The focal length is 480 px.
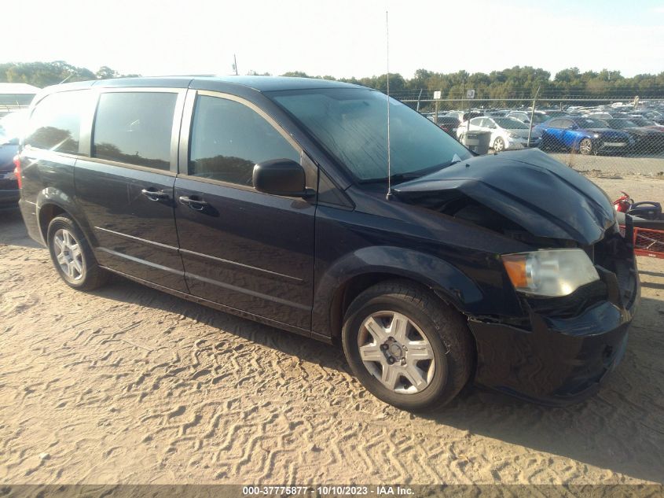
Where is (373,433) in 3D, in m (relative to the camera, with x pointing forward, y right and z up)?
(2.63, 0.23, -1.01)

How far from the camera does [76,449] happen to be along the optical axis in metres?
2.54

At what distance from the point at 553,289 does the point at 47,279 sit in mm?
4783

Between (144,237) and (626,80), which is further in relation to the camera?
(626,80)

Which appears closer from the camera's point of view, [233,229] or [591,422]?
[591,422]

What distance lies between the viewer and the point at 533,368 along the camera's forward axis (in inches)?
93.9

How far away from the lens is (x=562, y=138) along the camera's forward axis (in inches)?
664

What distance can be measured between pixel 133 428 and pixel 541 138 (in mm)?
17219

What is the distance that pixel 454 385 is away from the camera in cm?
254

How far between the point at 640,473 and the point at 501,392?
2.29 ft

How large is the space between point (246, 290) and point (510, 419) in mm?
1812

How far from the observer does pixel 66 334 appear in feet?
12.4

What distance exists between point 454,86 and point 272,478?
2527 centimetres

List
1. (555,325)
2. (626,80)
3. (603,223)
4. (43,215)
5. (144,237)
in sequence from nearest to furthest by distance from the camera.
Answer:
(555,325)
(603,223)
(144,237)
(43,215)
(626,80)

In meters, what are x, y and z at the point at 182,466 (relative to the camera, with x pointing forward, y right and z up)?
(2.41, -0.75, -1.09)

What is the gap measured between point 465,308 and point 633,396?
1.33m

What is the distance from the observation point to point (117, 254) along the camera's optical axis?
158 inches

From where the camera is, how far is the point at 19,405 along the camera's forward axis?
292 centimetres

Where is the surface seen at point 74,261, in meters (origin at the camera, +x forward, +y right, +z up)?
(4.53, -2.43, -0.12)

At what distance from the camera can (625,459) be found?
2.38 m

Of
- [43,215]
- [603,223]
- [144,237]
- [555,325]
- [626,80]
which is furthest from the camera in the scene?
[626,80]

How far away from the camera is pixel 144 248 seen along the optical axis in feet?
12.4

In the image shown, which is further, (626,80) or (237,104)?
(626,80)
